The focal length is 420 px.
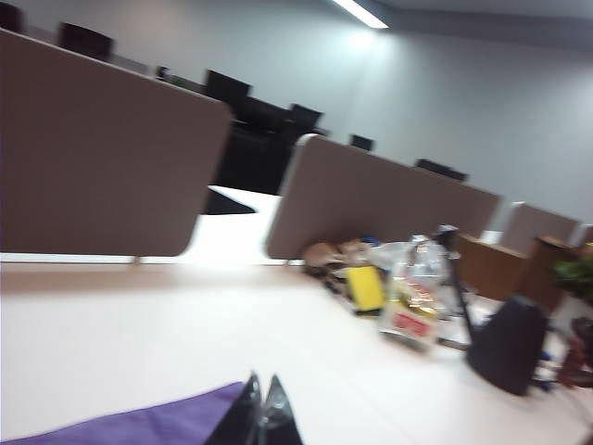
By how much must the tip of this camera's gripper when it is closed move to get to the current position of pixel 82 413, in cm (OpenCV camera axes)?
(-22.6, 16.3, 35.3)

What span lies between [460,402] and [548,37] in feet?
10.389

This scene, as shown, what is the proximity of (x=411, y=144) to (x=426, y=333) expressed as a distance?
3.178 metres

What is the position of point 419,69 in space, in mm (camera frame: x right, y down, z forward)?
(1058, -1426, 3893)

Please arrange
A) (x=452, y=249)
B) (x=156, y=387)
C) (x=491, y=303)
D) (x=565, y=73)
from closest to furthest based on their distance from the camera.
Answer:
1. (x=156, y=387)
2. (x=452, y=249)
3. (x=491, y=303)
4. (x=565, y=73)

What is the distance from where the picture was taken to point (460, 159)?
11.132 feet

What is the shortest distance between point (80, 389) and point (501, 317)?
77.9 cm

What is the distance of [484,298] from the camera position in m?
1.499

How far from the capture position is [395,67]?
4.129m

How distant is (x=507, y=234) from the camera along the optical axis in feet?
6.694

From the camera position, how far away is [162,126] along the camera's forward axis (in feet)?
2.336

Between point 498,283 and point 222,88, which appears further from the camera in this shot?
point 222,88

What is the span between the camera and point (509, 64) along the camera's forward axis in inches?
126.43

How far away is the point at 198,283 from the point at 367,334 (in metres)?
0.360

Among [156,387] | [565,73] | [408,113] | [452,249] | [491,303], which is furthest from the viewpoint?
[408,113]

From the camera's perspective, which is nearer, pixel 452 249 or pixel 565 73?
pixel 452 249

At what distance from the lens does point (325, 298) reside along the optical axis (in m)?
0.985

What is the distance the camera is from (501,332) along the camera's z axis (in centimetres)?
86.9

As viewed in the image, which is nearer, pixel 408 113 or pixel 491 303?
pixel 491 303

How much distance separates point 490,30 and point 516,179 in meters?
1.292

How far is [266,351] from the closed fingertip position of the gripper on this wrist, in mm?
612

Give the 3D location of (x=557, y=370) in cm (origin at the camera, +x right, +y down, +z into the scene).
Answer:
(56.7, 32.9, 94.7)

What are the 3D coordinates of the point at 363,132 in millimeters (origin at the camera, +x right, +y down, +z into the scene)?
(609, -942, 4325)

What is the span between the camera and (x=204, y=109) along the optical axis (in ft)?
2.439

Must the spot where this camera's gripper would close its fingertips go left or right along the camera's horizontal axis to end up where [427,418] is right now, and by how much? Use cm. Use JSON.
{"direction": "right", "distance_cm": 20.2}

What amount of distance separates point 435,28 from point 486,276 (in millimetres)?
3073

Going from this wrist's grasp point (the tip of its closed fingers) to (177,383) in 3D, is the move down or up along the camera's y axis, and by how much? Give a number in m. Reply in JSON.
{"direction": "down", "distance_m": 0.167}
